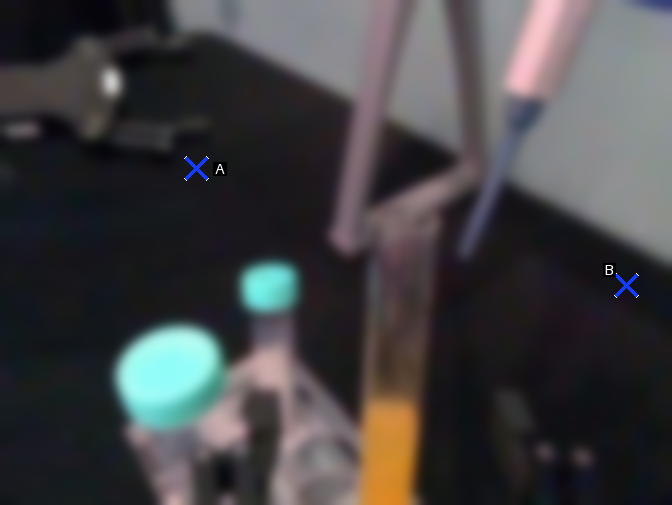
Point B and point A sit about 37.8 cm from each other.
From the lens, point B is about 36.4 cm away.
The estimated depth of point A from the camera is 50.3 cm.
